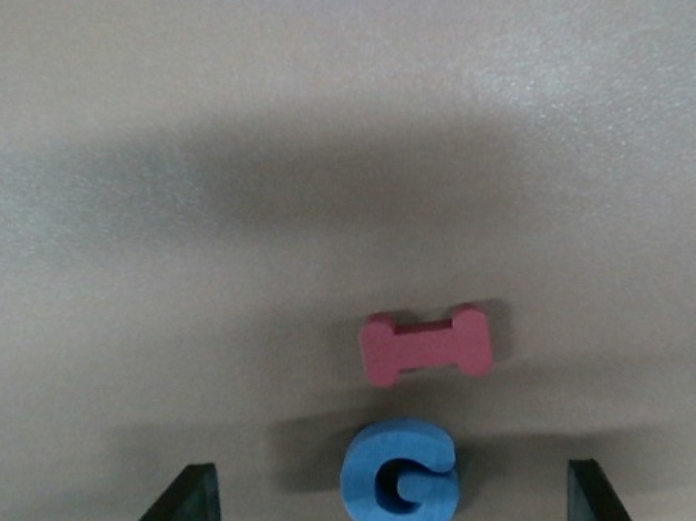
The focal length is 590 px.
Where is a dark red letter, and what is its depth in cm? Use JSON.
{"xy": [427, 346], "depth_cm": 15.0}
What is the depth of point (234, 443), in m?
0.161
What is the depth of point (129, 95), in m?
0.146
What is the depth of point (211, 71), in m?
0.145
